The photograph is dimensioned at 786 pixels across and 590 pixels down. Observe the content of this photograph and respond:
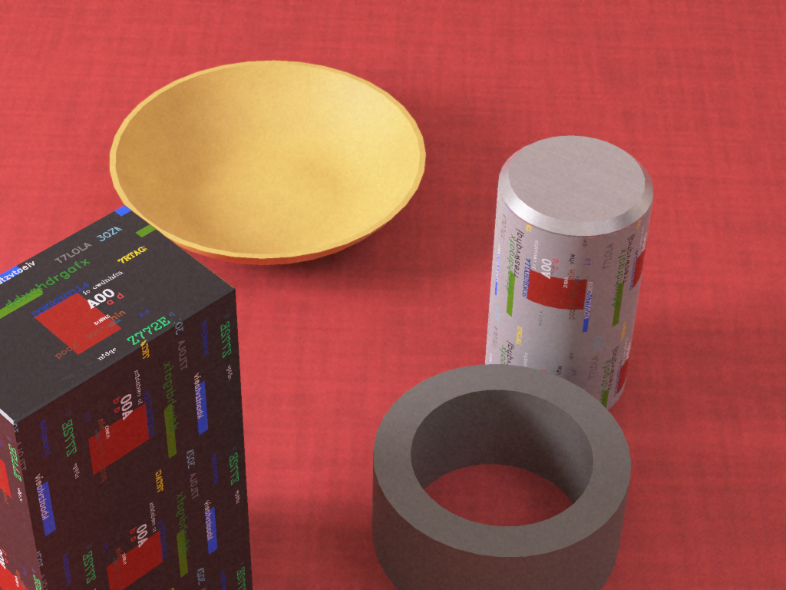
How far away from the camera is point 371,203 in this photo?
92.9cm

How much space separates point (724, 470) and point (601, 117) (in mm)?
261

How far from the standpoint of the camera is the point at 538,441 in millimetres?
794

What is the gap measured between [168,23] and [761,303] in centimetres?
39.0

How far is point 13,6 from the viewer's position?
1.069 m

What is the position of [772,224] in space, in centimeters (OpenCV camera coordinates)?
(19.6, -3.6, 93.6)

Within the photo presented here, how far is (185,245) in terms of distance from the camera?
0.868 meters

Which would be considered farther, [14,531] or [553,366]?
[553,366]

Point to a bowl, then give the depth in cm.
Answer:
[268, 161], 96.1 cm

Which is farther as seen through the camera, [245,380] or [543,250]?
[245,380]

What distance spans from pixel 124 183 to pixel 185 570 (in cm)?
26.1

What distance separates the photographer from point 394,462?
74.8 centimetres

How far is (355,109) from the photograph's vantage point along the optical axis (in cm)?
96.8

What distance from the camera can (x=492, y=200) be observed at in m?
0.947

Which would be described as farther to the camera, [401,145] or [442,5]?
[442,5]

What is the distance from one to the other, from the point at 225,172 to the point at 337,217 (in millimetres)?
70

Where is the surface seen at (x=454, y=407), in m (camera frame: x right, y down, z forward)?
(0.027, 0.048, 0.780)

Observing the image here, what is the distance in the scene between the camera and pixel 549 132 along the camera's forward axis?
990 mm
